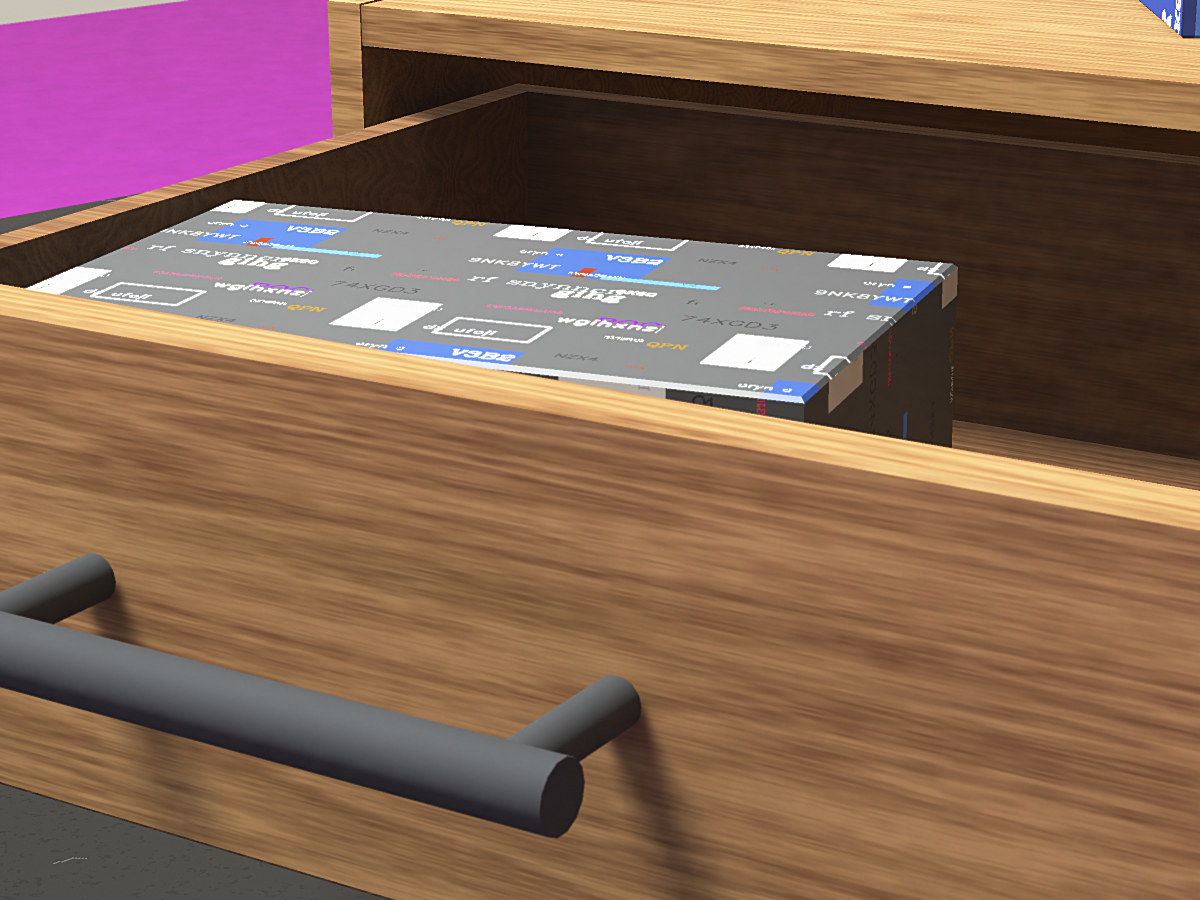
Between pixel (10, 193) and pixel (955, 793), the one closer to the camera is pixel (955, 793).
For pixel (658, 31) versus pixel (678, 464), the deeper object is pixel (658, 31).
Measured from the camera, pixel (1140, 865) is 13 in away.
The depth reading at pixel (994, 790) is 14 in.
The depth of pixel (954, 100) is 22 in.
